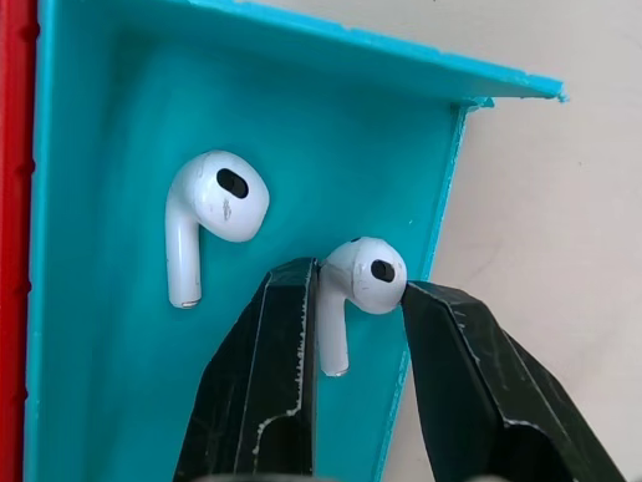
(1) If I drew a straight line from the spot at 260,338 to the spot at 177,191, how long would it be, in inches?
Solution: Approximately 1.6 in.
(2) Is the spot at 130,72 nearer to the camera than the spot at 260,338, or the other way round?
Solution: The spot at 260,338.
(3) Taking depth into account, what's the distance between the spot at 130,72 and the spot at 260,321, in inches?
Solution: That's roughly 2.2 in.
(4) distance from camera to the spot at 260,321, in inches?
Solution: Its depth is about 2.8 in.
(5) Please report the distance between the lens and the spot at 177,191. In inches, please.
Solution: It's about 3.7 in away.
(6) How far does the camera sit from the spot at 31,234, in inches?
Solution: Roughly 2.7 in from the viewpoint.
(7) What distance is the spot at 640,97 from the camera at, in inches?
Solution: The camera is 4.7 in from the spot at 640,97.
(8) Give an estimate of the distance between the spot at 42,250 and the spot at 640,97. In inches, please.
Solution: About 5.3 in apart.
